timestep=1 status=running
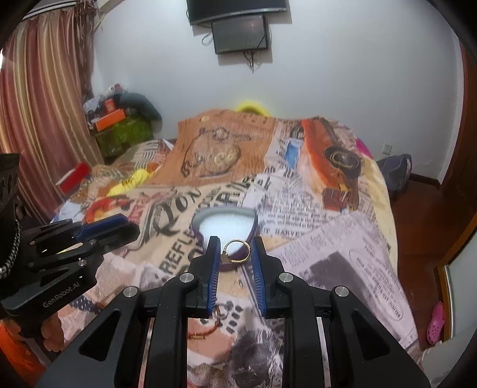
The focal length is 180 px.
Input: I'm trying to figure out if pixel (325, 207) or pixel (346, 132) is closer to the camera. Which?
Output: pixel (325, 207)
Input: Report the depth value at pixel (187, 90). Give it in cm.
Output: ~136.9cm
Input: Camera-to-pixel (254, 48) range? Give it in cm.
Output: ~96.1cm
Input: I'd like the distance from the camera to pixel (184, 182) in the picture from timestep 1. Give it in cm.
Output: ~57.9cm
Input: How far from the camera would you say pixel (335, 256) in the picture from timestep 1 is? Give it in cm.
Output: ~22.4cm
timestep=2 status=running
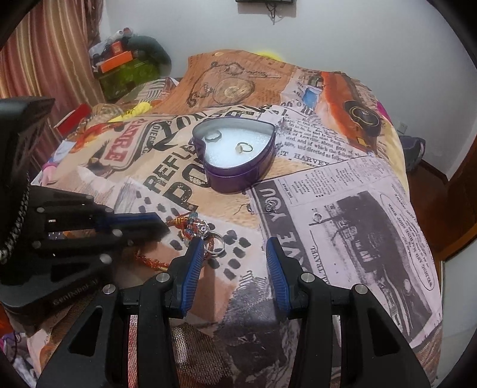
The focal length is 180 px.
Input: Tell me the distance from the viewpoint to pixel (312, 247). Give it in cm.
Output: ~14.1cm
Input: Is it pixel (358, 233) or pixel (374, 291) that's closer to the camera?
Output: pixel (374, 291)
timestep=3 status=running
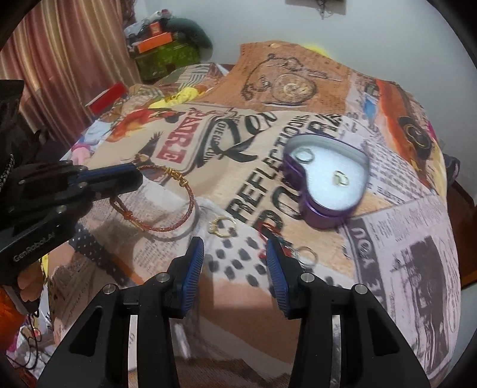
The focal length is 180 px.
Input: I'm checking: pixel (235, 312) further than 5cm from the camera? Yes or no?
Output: yes
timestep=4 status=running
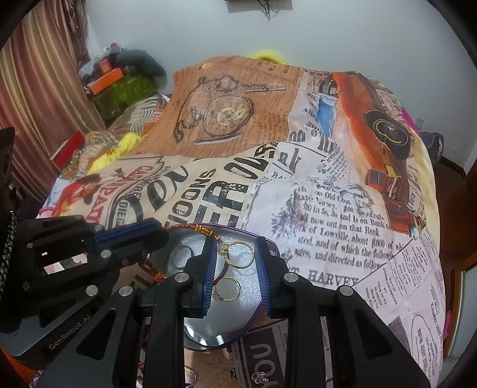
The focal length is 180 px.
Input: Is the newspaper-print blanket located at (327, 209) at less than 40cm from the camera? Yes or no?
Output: yes
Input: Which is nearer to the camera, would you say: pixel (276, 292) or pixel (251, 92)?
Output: pixel (276, 292)
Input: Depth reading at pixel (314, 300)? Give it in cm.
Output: ~6.1cm
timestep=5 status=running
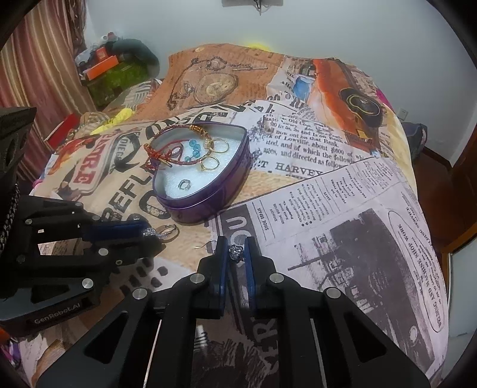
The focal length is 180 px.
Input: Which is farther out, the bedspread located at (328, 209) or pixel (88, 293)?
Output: the bedspread located at (328, 209)
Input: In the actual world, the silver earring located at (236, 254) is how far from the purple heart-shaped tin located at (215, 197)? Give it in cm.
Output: ~4.6cm
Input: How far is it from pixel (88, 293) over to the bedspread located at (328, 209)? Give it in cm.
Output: ~18.0cm
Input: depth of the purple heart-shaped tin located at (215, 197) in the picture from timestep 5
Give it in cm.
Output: ~14.1cm
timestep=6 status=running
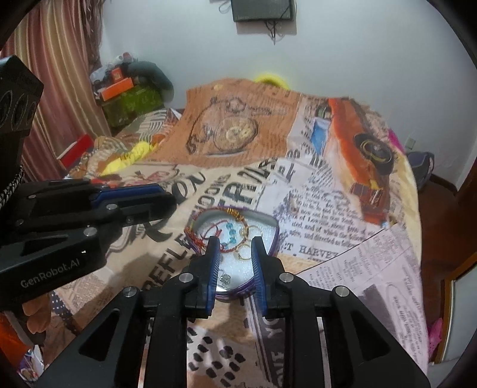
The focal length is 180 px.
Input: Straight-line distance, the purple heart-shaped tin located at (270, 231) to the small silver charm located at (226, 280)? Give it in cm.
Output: ~6.7cm
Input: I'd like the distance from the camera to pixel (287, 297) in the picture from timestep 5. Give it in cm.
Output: ~6.4cm
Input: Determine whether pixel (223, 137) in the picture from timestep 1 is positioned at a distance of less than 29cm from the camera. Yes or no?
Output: no
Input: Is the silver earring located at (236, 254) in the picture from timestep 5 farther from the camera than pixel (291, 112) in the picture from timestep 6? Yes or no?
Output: no
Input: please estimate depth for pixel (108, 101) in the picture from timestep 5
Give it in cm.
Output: ~118.5cm
